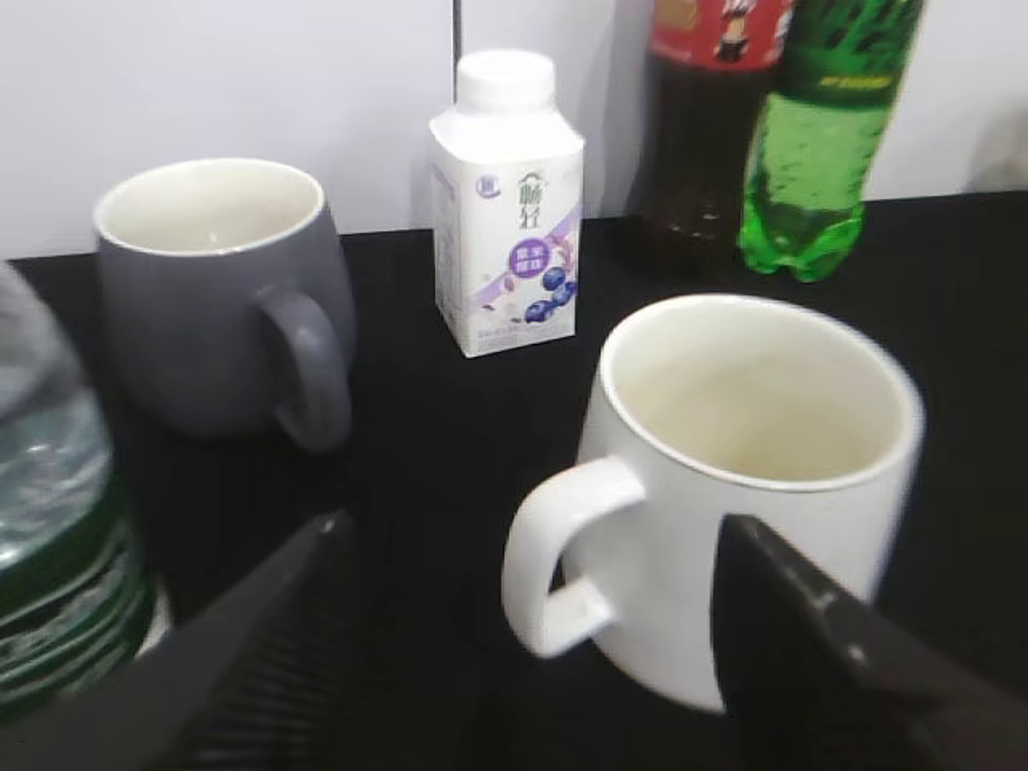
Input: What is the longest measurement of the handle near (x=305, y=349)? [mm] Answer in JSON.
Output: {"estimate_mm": 55}
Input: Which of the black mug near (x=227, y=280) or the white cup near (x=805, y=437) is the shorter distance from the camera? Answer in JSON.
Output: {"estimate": "white cup"}
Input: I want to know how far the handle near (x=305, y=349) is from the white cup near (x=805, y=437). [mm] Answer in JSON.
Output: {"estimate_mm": 153}
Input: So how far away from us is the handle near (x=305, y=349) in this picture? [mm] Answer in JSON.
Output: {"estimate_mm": 252}
